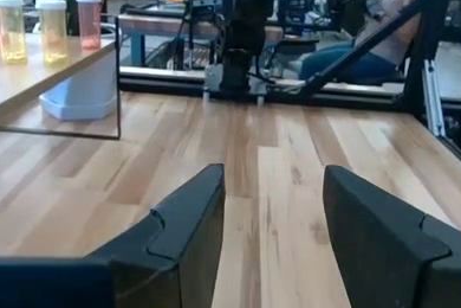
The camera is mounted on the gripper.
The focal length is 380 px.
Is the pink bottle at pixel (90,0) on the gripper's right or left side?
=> Going by the photo, left.
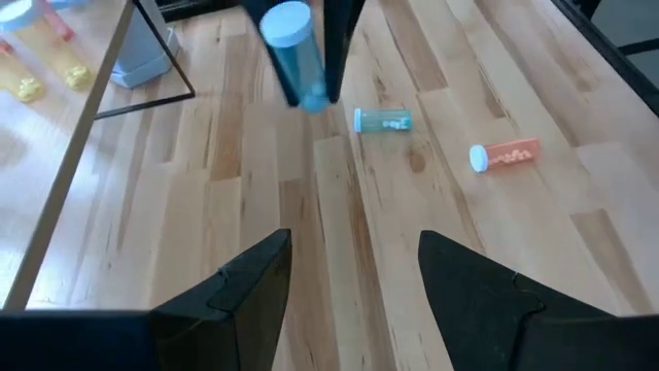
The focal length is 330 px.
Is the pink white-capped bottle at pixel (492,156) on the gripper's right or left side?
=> Going by the photo, right.
